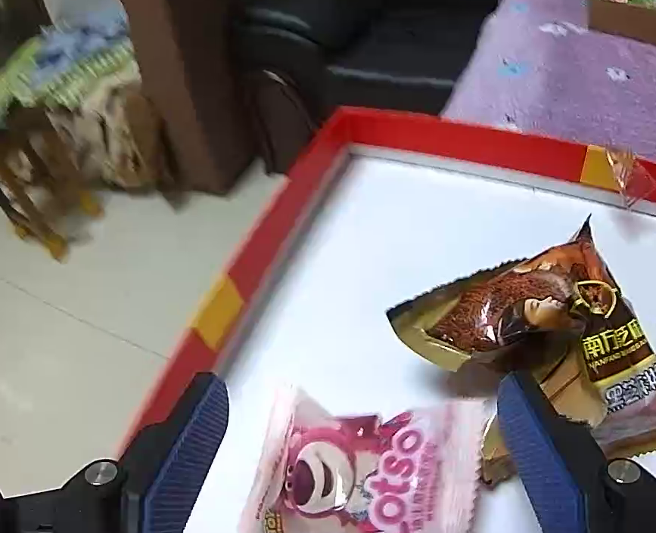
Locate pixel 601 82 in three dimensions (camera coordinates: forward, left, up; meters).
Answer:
(0.280, -0.199, 0.135)

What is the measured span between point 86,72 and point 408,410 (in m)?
1.694

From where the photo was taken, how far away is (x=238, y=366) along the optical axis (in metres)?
0.174

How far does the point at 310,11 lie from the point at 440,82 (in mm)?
416

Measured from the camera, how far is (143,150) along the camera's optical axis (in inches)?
52.67

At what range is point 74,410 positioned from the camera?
3.525ft

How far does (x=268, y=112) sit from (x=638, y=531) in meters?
1.376

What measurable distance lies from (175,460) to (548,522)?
0.073 m

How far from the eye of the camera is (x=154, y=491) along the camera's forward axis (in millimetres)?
73

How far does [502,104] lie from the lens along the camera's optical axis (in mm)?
270

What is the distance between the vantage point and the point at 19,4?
2.118 meters

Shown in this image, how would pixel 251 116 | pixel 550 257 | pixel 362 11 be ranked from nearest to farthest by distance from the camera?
pixel 550 257
pixel 362 11
pixel 251 116

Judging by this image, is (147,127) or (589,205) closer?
(589,205)

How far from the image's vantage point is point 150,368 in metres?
1.127

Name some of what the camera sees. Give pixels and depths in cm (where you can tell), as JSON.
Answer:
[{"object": "Lotso packet", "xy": [362, 474]}, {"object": "red tray", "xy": [464, 134], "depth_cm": 21.2}]

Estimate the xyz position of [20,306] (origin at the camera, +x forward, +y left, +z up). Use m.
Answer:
(1.348, 1.060, -0.142)

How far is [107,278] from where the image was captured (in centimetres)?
134.3

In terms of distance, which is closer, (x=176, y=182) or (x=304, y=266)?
(x=304, y=266)
